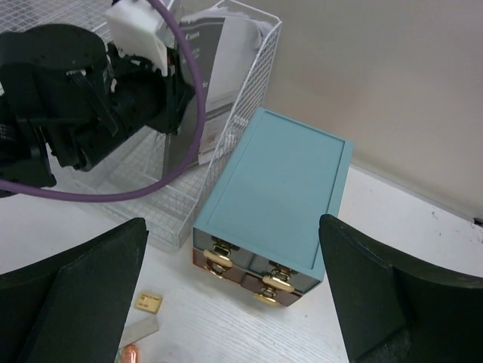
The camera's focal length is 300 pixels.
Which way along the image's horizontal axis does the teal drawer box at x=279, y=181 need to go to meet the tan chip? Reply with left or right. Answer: Left.
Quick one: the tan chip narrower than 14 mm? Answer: No.
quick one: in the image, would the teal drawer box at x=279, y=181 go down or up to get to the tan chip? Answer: Down.
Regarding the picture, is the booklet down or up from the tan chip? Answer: Up.
